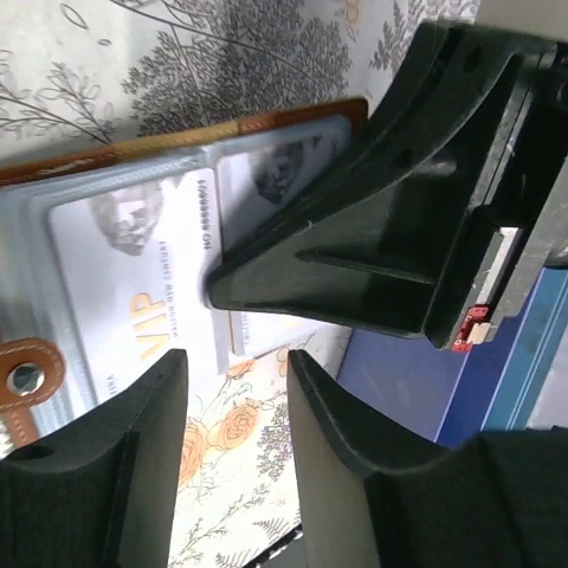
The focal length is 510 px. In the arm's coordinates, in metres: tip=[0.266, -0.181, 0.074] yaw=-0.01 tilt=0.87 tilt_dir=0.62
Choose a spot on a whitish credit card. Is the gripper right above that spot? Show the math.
Whitish credit card: pixel (133, 278)
Going straight down, the gripper lands at: (152, 306)
Gap right in the image ≈ -0.007 m
Gap up in the image ≈ 0.012 m
Image right, in the arm's axes = (cos(yaw), sin(yaw)) = (cos(-0.01), sin(-0.01)) = (1.000, -0.010)
Image up, in the arm's axes = (-sin(yaw), cos(yaw)) = (0.010, 1.000)
Move = gap right · image right + gap up · image up = -0.007 · (1.000, -0.010) + 0.012 · (0.010, 1.000) = (-0.007, 0.012) m
Goal = tip + move = (0.266, -0.181) + (-0.007, 0.012) = (0.259, -0.169) m
Distance to move = √((-0.007)² + 0.012²) = 0.014 m
Lined up (within 0.02 m)? 0.014 < 0.02, so yes
